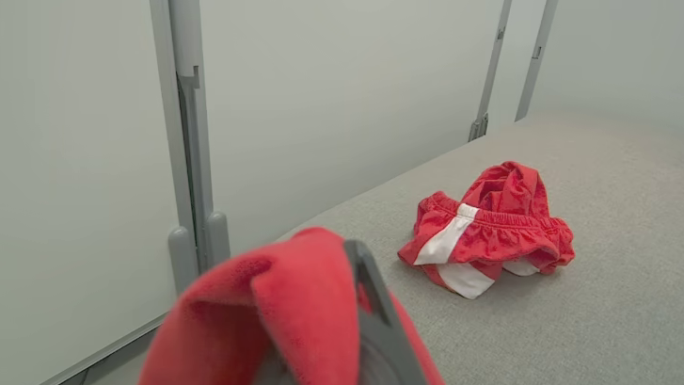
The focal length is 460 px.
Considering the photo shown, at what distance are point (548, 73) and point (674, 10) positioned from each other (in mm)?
336

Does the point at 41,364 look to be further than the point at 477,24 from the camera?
No

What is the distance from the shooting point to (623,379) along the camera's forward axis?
38.6cm

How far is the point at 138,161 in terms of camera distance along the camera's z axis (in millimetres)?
699

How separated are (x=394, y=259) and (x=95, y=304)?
0.50 m

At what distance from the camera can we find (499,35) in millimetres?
1433

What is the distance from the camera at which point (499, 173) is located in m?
0.52

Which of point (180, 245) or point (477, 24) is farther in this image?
point (477, 24)

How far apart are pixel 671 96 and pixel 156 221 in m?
1.23

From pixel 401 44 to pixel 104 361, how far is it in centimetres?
90.8

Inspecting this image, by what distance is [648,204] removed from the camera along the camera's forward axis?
67.1 centimetres

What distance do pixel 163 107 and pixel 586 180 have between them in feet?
2.19

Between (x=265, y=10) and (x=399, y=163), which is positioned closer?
(x=265, y=10)

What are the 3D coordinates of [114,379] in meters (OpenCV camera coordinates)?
(-0.403, 0.332, 0.796)

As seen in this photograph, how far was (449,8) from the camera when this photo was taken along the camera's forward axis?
118.3 centimetres

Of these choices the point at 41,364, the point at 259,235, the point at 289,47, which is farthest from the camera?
the point at 259,235

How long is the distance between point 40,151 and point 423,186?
20.80 inches

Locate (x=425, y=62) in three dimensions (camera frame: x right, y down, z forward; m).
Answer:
(0.216, -0.331, 1.197)

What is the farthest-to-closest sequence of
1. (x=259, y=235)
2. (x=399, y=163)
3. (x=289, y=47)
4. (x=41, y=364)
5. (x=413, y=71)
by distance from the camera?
(x=399, y=163) > (x=413, y=71) > (x=259, y=235) > (x=289, y=47) > (x=41, y=364)

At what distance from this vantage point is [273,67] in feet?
2.72

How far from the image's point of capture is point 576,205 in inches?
25.64

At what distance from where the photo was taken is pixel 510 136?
1.00m

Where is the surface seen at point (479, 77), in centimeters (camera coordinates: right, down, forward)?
(43.1, -35.8, 145.7)
